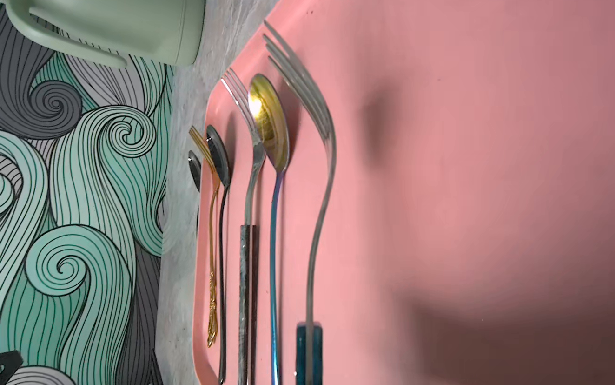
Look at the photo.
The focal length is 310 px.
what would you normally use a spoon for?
it's for scooping up, stirring or eating food like soup.
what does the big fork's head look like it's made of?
shiny metal, probably steel
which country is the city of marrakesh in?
morocco
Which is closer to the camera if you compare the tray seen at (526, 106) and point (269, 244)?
the tray seen at (526, 106)
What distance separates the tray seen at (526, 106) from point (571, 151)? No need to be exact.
14 mm
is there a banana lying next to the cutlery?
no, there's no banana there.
